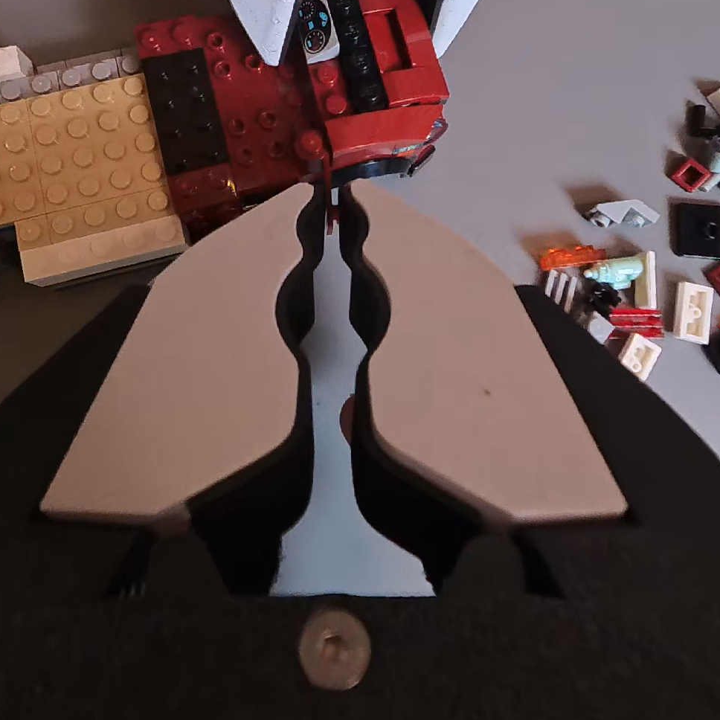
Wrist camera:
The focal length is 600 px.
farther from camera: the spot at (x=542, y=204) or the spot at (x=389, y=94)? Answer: spot at (x=542, y=204)
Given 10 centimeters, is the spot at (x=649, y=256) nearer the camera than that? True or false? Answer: false
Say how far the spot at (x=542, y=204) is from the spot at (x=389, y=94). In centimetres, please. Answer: 6.5
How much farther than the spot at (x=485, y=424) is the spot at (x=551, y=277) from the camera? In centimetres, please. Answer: 9.4
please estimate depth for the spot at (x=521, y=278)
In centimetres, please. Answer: 17.5
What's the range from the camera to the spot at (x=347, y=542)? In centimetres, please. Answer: 17.2
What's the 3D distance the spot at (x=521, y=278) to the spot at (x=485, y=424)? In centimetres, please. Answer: 10.7
